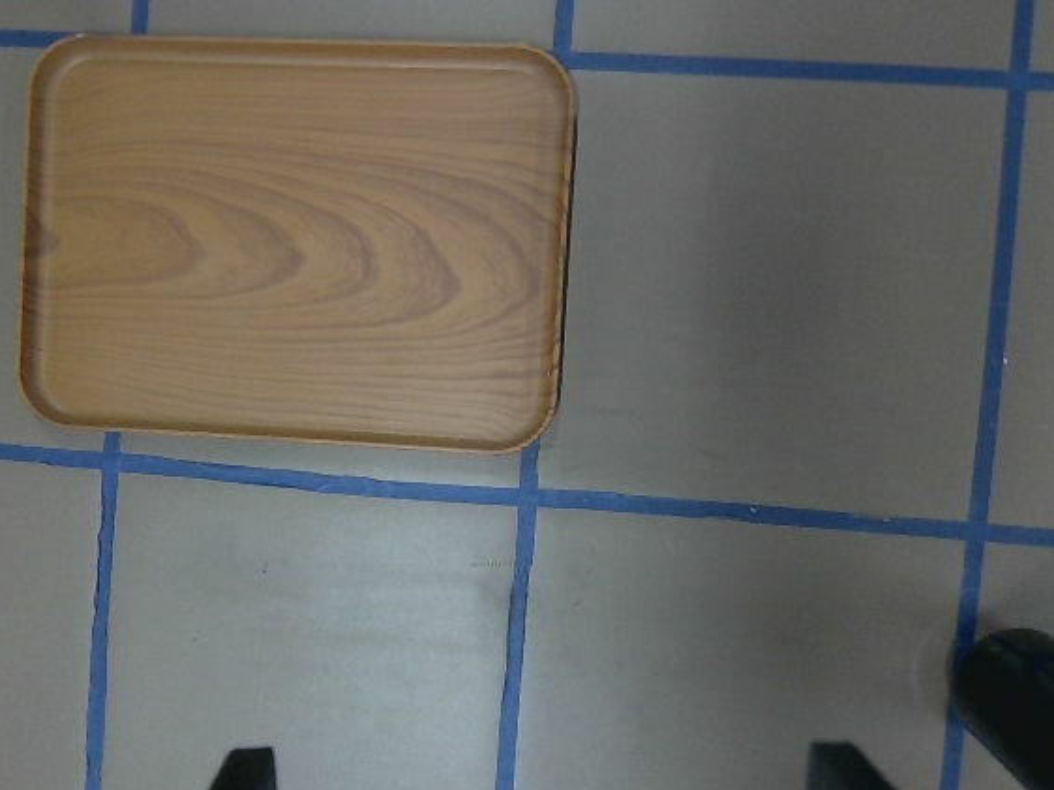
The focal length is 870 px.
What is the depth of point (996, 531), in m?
0.464
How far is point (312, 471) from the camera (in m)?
0.492
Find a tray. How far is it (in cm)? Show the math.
Location: (295, 239)
Edges: (26, 227), (566, 251)
Span in the image = sqrt((566 - 26)**2 + (251 - 227)**2) = 541 px
True span ~ 30.8 cm
Distance from the camera = focal length * true span / span in the image = 870 * 30.8 / 541 = 49.5 cm
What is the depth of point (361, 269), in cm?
48.4
